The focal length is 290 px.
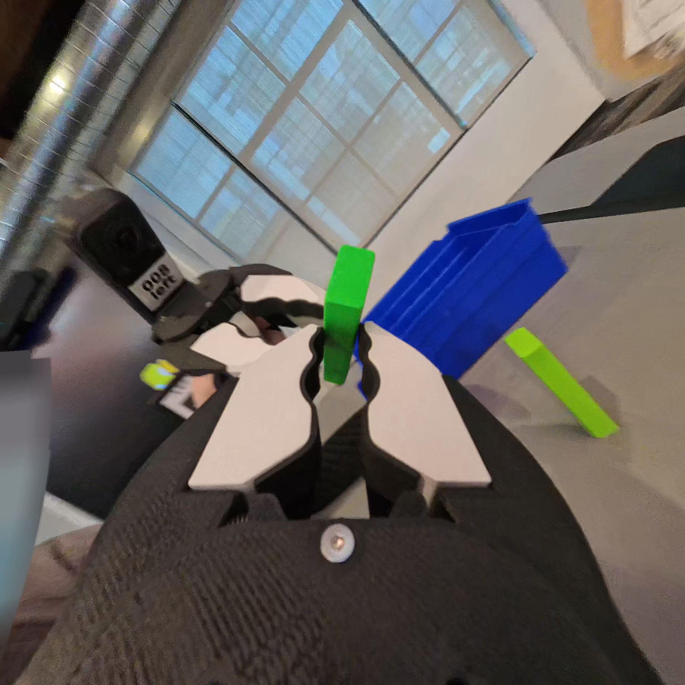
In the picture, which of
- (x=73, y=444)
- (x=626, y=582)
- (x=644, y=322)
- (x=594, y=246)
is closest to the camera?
(x=626, y=582)

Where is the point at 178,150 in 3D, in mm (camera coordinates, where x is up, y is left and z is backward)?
(1697, 1451, -2539)

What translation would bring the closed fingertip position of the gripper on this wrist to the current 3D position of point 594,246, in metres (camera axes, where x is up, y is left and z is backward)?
(0.105, -0.294, -0.188)

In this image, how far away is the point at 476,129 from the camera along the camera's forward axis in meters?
2.500

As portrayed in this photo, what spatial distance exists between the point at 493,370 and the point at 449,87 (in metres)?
3.151

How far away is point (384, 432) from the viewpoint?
0.248ft

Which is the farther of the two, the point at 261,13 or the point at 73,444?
the point at 261,13

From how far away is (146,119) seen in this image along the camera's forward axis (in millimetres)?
2383

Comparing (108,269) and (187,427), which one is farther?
(108,269)

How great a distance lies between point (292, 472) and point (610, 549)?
0.209 meters

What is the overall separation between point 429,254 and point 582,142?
300.2 centimetres

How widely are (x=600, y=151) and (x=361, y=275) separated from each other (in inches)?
23.88

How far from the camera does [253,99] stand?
8.028 ft

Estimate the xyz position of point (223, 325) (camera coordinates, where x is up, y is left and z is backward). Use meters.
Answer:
(0.012, 0.082, -0.197)

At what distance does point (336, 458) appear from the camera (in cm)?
44.3

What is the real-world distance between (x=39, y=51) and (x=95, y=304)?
1983mm

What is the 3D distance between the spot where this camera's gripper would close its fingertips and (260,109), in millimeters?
3149

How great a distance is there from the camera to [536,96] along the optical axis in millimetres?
2428

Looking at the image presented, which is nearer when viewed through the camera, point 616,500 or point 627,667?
point 627,667

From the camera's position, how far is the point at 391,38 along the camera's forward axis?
2.351 m

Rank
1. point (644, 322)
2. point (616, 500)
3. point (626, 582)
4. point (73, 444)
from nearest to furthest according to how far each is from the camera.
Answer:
point (626, 582)
point (616, 500)
point (644, 322)
point (73, 444)

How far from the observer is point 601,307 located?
273mm

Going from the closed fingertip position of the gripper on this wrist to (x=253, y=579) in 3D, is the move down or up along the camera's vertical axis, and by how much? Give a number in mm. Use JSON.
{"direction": "down", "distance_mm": 44}

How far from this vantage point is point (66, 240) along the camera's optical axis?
6.41 inches

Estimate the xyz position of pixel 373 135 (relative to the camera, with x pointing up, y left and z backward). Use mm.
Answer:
(1837, -277, -2553)

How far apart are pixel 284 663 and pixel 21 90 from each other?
3.461 metres

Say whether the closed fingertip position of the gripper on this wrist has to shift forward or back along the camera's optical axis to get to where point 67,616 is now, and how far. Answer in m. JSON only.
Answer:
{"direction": "back", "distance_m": 0.100}
